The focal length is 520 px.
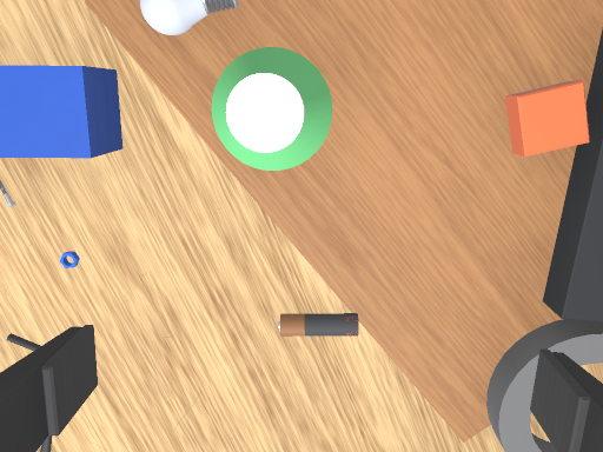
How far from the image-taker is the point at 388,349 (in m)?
0.345

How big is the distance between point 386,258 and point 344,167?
0.064m

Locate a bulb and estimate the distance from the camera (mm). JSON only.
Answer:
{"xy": [180, 13], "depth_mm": 270}

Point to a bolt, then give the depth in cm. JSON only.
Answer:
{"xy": [6, 195], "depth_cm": 32.1}

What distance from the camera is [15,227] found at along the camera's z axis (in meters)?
0.330

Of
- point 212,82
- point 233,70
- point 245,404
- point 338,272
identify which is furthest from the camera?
point 245,404

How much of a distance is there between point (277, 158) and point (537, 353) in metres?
0.211

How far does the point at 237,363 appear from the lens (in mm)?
350

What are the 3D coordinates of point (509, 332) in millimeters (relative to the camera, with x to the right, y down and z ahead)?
(137, 70, 340)

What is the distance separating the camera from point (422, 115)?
0.307 meters

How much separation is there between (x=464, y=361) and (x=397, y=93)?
0.596 ft

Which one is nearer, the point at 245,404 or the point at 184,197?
the point at 184,197

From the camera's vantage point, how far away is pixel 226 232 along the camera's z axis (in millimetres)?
327

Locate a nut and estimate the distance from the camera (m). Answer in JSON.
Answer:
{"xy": [73, 257], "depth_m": 0.329}

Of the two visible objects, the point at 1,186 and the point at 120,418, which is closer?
the point at 1,186

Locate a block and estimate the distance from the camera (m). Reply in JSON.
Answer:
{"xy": [548, 118], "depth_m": 0.285}

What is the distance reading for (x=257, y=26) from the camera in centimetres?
29.6

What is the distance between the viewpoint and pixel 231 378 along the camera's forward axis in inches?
13.90

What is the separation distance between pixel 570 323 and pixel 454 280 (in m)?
0.079

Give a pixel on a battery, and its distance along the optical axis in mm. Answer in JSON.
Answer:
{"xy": [319, 325], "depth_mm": 327}

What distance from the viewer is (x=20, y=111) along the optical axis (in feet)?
0.870

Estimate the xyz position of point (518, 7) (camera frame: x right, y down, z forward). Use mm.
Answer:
(122, -123, 291)

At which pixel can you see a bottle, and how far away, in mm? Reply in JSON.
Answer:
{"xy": [271, 108], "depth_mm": 197}
